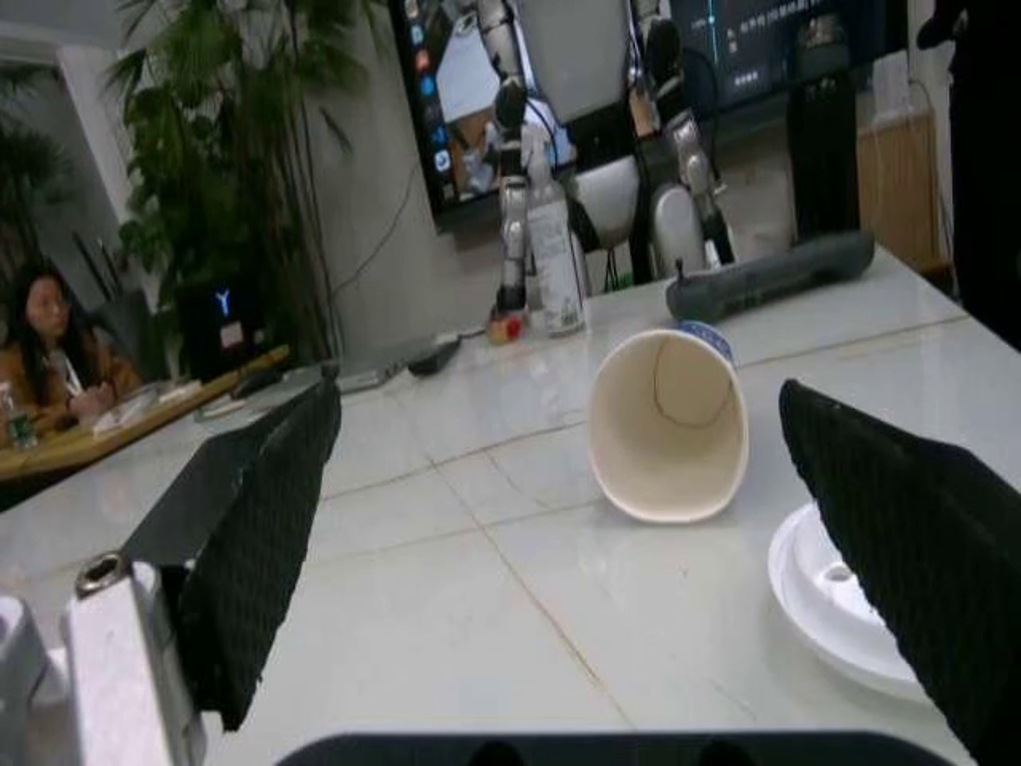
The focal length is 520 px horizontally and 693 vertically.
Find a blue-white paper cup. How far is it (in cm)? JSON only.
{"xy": [672, 422], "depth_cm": 30.4}
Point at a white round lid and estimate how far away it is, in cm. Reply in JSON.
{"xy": [839, 592], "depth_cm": 20.2}
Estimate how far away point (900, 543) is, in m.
0.085
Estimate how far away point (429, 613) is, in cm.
29.8
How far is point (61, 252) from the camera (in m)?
3.416
